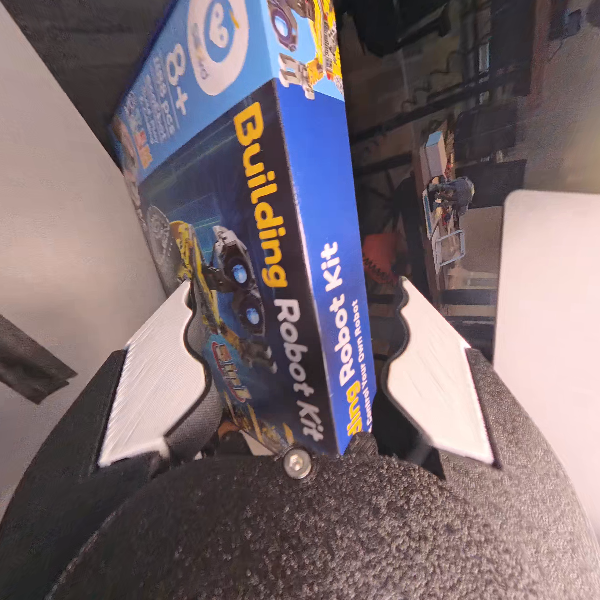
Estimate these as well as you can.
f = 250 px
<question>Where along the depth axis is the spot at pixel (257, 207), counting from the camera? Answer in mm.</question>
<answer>About 137 millimetres.</answer>
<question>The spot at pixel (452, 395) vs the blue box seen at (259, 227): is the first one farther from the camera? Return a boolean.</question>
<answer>False</answer>
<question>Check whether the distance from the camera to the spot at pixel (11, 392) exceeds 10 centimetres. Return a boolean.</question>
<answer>True</answer>
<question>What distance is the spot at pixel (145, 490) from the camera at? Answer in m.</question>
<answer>About 0.047 metres.</answer>
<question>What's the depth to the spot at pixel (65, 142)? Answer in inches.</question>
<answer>About 8.7 inches.</answer>
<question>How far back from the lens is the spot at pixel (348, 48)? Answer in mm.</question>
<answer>About 1808 millimetres.</answer>
